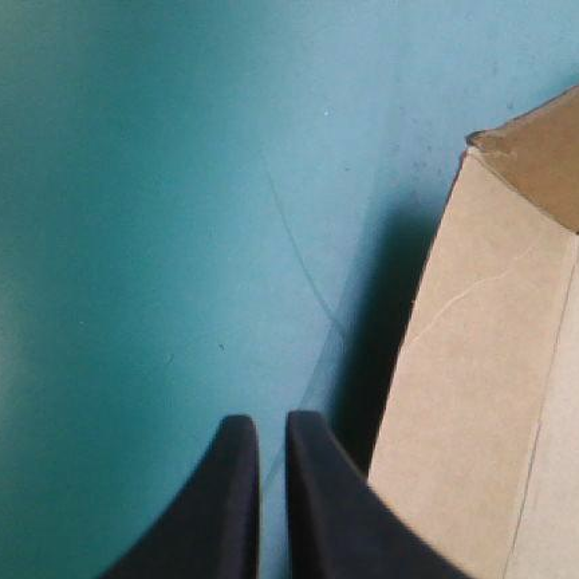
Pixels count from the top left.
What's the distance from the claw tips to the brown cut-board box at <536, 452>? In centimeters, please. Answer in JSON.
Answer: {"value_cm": 25.6}
